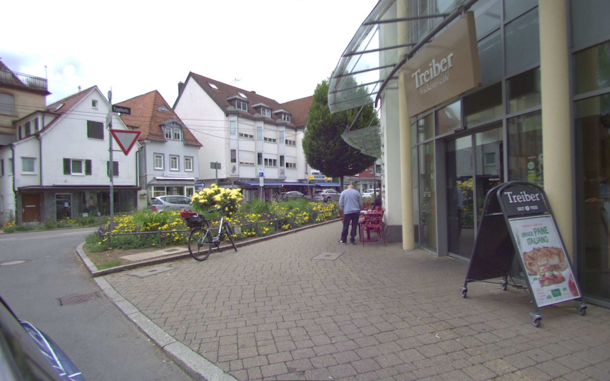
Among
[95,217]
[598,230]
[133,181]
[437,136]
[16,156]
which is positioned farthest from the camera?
[133,181]

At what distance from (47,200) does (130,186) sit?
5.64 meters

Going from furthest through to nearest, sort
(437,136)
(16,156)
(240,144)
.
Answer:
(240,144) > (16,156) > (437,136)

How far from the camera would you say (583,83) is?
3.66 meters

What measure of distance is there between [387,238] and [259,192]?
94.9 ft

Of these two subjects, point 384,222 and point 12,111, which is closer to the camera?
point 384,222

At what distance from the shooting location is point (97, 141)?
966 inches

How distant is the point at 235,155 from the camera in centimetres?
3408

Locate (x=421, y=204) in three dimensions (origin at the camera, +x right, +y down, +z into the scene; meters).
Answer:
(3.00, 0.36, 7.86)

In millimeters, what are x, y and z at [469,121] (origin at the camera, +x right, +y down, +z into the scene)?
(2872, -1115, 5379)

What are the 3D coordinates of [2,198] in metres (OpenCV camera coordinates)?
(-21.79, 0.68, 23.16)

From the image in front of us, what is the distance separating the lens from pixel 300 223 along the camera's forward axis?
1239cm

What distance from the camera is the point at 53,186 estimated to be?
2203 centimetres

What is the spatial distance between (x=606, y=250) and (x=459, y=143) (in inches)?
122

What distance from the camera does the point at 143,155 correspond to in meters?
27.9

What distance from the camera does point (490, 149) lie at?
2872cm

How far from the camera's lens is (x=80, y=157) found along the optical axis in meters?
23.6

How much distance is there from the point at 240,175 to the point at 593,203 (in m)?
33.3

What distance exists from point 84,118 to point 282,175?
2203cm

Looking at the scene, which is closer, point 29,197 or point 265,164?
point 29,197

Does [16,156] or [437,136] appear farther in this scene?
[16,156]

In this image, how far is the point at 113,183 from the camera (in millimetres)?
25429

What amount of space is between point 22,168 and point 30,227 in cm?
491
